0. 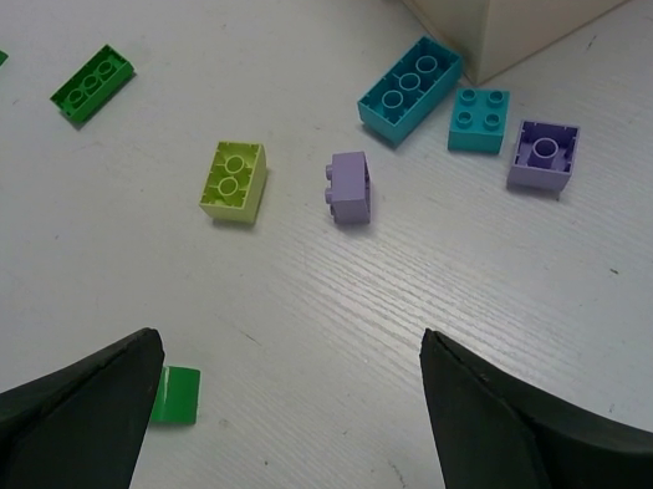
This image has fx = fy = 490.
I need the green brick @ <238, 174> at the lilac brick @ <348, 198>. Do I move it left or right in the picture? right
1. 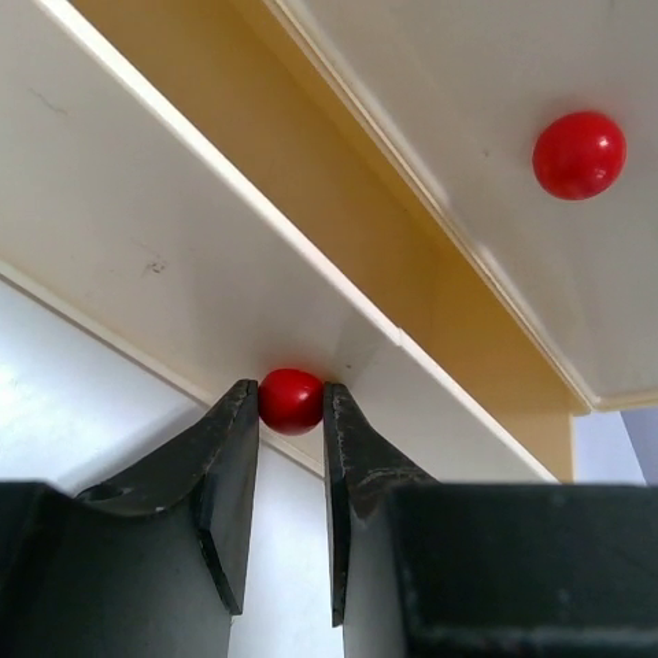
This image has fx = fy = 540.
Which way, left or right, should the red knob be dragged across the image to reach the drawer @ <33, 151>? left
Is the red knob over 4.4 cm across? no
